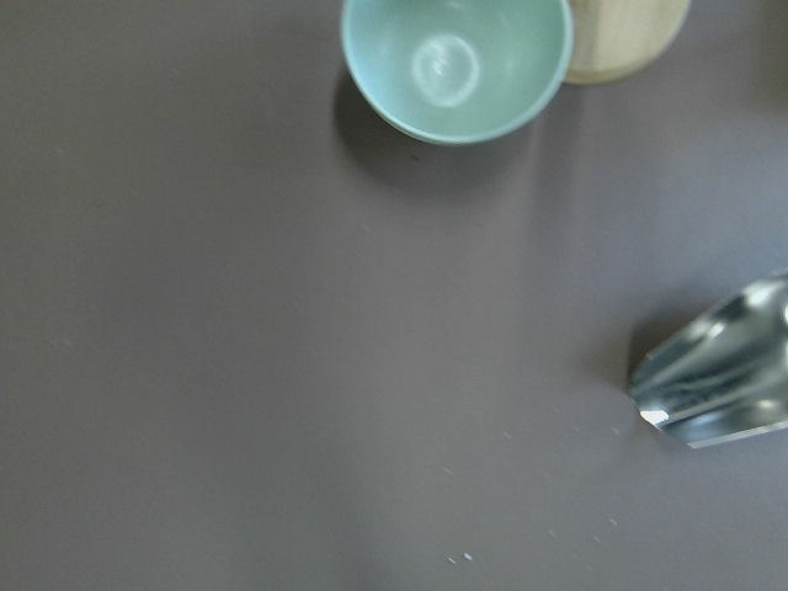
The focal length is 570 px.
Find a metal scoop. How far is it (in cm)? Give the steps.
Location: (709, 387)
Endpoints: (704, 313), (735, 439)
Size in the image = √((735 - 704)² + (439 - 313)²) = 130 px
Actual size ≈ 8.9 cm
Distance = focal length × actual size / size in the image = 570 × 8.9 / 130 = 39.0 cm
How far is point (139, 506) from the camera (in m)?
0.371
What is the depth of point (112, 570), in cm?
37.0
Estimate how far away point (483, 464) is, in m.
0.384
